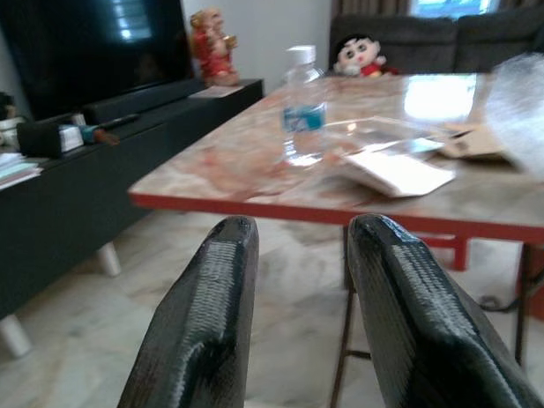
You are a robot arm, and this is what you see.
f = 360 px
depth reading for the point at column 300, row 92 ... 0.421 m
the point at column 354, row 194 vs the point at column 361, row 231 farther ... the point at column 354, row 194
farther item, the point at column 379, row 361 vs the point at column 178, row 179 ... the point at column 178, row 179
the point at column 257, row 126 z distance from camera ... 0.650 m
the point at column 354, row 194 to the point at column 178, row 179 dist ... 0.217 m
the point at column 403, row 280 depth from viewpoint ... 0.064 m
